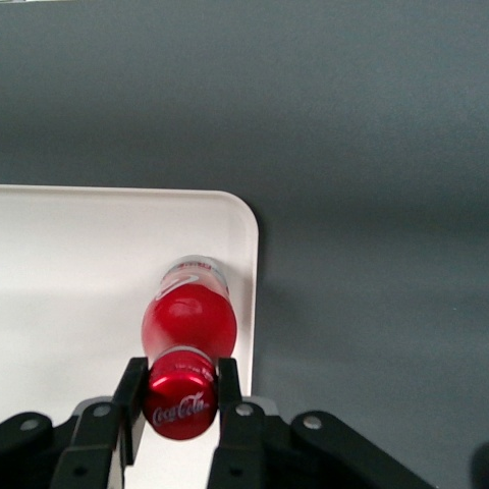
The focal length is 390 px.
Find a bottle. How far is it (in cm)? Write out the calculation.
Pixel: (189, 320)
Endpoints: (144, 347), (232, 347)
Apparent span = 232 - 144 = 88 px
Physical span ≈ 4.3 cm
Distance = focal length × physical span / apparent span = 390 × 4.3 / 88 = 19.1 cm
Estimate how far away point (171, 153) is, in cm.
32.9
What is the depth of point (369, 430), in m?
0.32
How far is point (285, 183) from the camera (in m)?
0.32
